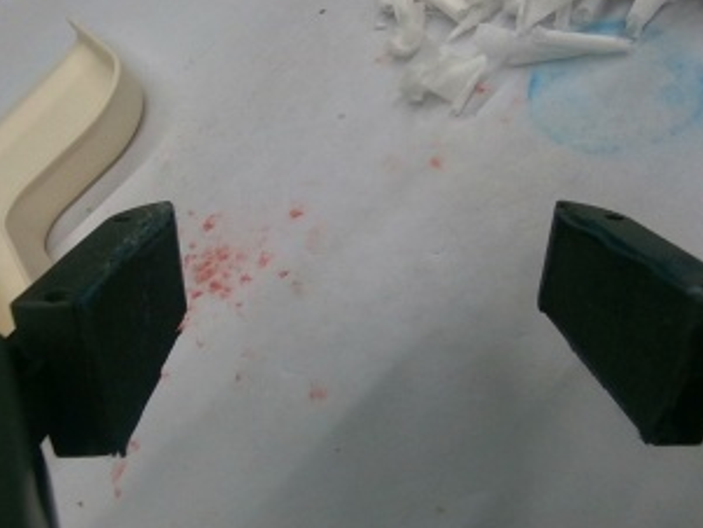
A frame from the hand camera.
What's the camera depth reading for the point at 183,372 (cm)? -> 14.7 cm
Which one is farther, camera-wise: the point at 204,519 or the point at 419,75? -> The point at 419,75
How far away does the point at 657,110 sit from the point where this was shot (cm)? -> 13.6 cm
Would the point at 393,33 be farther from the viewpoint than the point at 491,426? True or false? -> True
